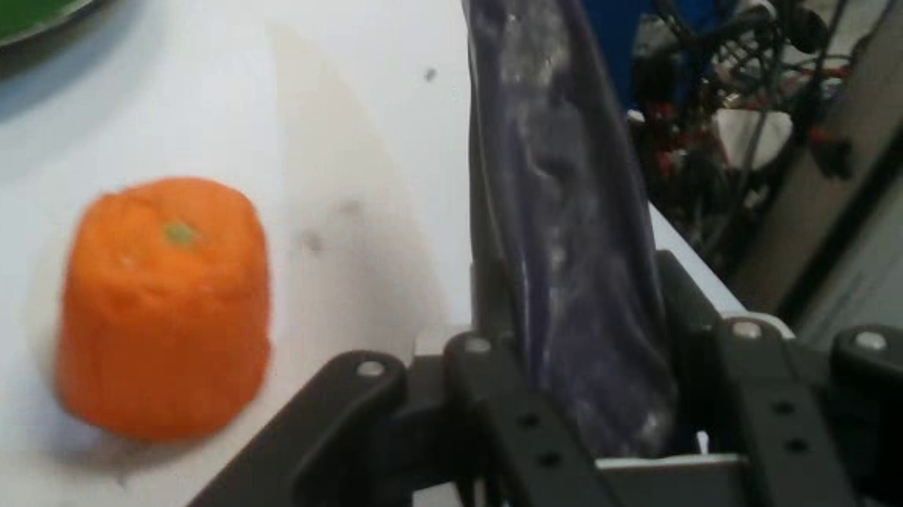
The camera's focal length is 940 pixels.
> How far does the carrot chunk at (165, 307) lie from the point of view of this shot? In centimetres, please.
That's 22.9 cm.
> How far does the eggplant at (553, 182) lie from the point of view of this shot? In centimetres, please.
That's 17.0 cm.
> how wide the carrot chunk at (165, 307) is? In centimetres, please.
5.4 cm, roughly.
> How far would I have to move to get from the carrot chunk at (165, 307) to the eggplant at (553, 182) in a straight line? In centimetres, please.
approx 10.8 cm
